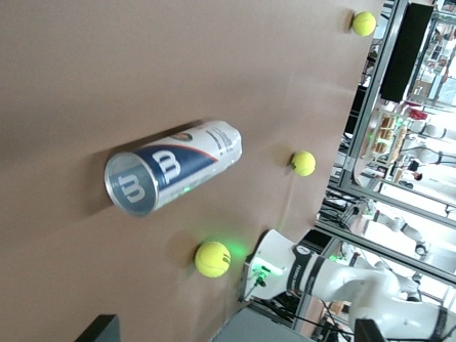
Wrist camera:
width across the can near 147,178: 7.1 centimeters
